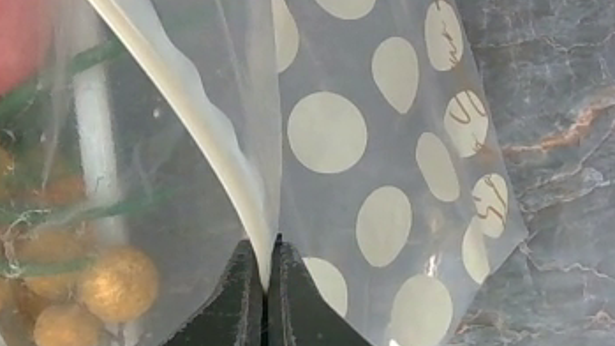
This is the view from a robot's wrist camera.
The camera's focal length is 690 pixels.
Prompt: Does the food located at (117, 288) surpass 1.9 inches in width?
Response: no

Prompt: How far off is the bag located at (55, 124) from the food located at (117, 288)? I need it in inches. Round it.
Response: The distance separating the food located at (117, 288) and the bag located at (55, 124) is roughly 2 inches.

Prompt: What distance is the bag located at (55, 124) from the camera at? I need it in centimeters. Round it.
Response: Seen from the camera, the bag located at (55, 124) lies at a depth of 19 centimeters.

